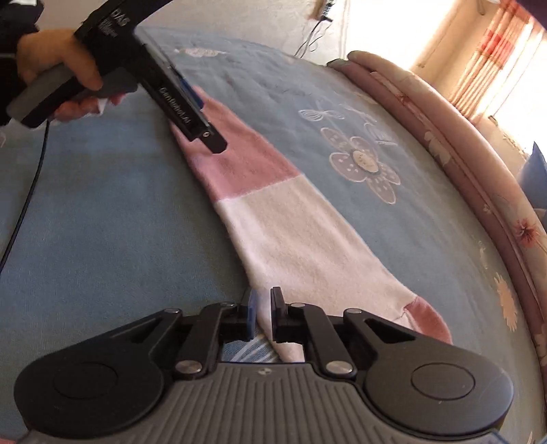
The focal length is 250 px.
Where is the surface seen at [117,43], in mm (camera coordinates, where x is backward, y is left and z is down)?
(-121, 106, -137)

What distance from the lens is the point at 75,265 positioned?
150mm

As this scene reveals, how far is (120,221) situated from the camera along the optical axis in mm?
186

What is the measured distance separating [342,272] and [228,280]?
0.351 feet

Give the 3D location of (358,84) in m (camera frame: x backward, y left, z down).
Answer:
(-0.873, -0.390, -0.621)

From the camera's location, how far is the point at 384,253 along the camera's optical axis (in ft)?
0.938

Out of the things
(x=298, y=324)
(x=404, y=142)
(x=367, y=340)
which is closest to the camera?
(x=367, y=340)

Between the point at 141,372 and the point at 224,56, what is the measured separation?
66.6 cm

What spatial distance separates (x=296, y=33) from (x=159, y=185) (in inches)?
62.82

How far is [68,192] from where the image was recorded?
17.9 centimetres

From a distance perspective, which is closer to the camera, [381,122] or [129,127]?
[129,127]

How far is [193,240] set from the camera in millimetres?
201

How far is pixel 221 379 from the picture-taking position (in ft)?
0.172

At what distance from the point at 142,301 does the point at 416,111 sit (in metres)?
0.956

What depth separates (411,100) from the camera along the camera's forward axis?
72.0 cm

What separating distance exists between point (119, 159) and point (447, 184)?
781 millimetres

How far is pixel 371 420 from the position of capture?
3.7 cm

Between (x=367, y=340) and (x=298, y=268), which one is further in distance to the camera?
(x=298, y=268)

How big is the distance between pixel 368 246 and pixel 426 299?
4.26 inches

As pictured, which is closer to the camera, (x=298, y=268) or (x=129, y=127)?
(x=298, y=268)

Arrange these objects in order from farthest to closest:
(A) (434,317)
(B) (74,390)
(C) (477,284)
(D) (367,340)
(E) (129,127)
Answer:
(C) (477,284)
(E) (129,127)
(A) (434,317)
(D) (367,340)
(B) (74,390)

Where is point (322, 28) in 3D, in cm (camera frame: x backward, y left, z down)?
(-120.7, -37.0, -131.6)

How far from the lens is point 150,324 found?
0.258 ft
